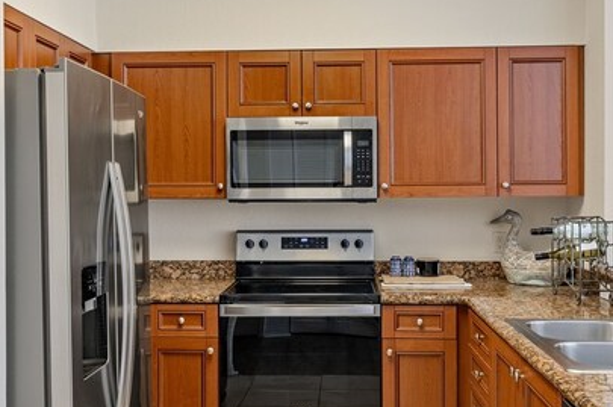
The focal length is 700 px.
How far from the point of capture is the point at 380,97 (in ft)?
11.5

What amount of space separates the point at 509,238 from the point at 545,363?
69.0 inches

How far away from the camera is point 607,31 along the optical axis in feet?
10.8

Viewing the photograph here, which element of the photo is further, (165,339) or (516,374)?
(165,339)

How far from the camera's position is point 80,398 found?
1956mm

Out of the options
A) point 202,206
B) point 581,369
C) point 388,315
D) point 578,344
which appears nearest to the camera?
point 581,369

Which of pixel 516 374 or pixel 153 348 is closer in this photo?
pixel 516 374

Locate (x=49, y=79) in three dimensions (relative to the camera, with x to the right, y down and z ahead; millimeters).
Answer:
(-699, -338, 1883)

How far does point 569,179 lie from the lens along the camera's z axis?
3.49 meters

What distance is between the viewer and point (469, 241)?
3800 mm

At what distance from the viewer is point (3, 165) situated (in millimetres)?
1880

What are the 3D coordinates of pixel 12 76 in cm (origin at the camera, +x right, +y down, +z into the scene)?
(-81, -35, 192)

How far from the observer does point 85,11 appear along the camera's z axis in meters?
3.45

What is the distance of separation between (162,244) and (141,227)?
4.63 feet

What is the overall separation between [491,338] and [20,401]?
5.56 feet

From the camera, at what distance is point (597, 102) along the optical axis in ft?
11.0

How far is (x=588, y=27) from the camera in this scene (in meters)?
3.46

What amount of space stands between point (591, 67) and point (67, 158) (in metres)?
2.61

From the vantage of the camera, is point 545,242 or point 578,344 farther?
point 545,242

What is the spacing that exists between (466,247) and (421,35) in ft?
3.81

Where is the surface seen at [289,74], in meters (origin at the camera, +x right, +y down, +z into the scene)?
(-0.08, -0.65, 3.53)

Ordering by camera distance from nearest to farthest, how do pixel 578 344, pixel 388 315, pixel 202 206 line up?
pixel 578 344, pixel 388 315, pixel 202 206

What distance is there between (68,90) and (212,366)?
1.76 meters
